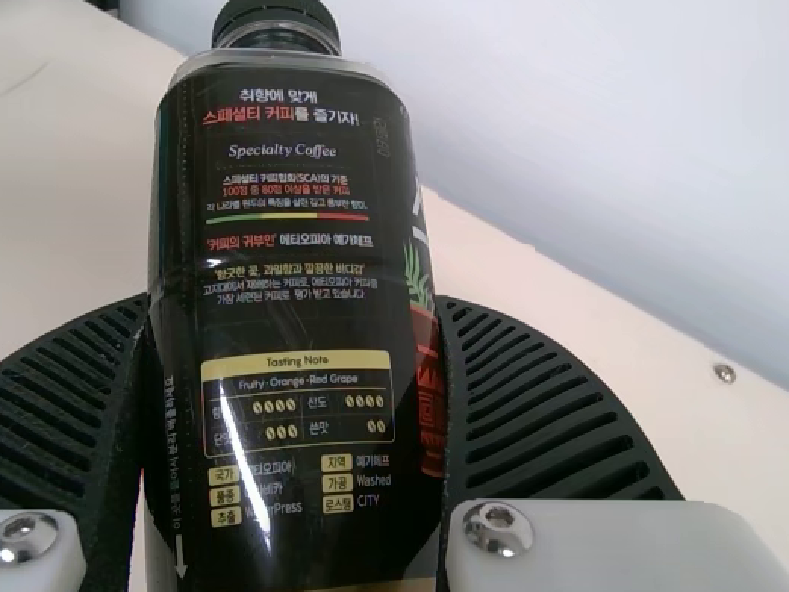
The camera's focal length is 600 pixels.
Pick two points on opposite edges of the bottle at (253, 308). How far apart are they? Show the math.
Physical size ~ 5.0 cm
Edge pixels: (150, 308), (432, 308)
Size in the image = 432 - 150 = 282 px
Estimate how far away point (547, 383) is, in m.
0.09
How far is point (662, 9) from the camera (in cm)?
35.5
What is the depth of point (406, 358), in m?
0.10
